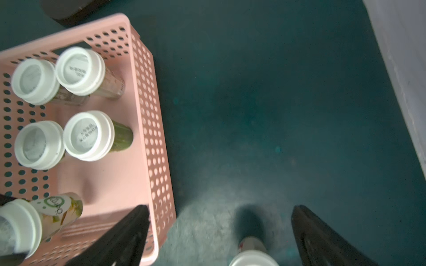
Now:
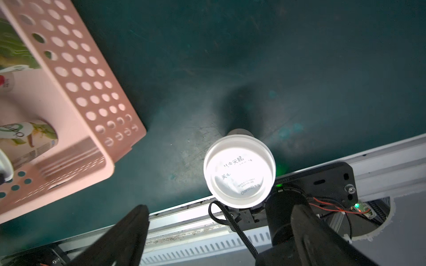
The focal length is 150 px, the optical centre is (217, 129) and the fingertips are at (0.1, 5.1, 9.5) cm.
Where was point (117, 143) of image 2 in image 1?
[162, 230]
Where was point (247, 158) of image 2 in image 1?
out of view
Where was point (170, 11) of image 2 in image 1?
[222, 142]
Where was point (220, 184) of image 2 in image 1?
out of view
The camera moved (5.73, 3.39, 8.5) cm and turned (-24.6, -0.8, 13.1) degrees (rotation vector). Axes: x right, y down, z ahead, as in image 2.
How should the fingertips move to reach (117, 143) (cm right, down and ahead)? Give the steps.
In image 1: (162, 230)
Lens distortion: small
With the camera's turn undone = (162, 230) rotated by (24.6, 0.8, -13.1) degrees = (187, 161)
Shift in x = 187 - 117 = 70 px
Pixels from centre = 187 - 217 = -30 px
Depth = (focal length * move right - pixels from centre * move ahead) / shift = (150 * 5.73 - (-30) * 8.5) / 70 = (859.5 - (-255)) / 70 = 1114.5 / 70 = 15.9 cm
Right of the camera = (x - centre x) * depth / focal length = (117 - 217) * 15.9 / 150 = -10.6 cm
Down from the camera = (y - centre y) * depth / focal length = (143 - 129) * 15.9 / 150 = 1.5 cm
From the fingertips = (right, down, depth) - fingertips = (-10.6, 1.5, 15.9) - (0.1, 5.1, 9.5) = (-10.7, -3.6, 6.4) cm
Is that point where the fingertips would close? no
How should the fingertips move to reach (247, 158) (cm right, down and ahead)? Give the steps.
In image 1: out of view, so can't triangulate
Depth by eye: about 13.3 cm
Right of the camera: about 2.7 cm
Down from the camera: about 2.3 cm
From the fingertips = (right, down, depth) - fingertips = (2.7, 2.3, 13.3) - (0.1, 5.1, 9.5) = (2.6, -2.8, 3.8) cm
Is that point where the fingertips would close? no
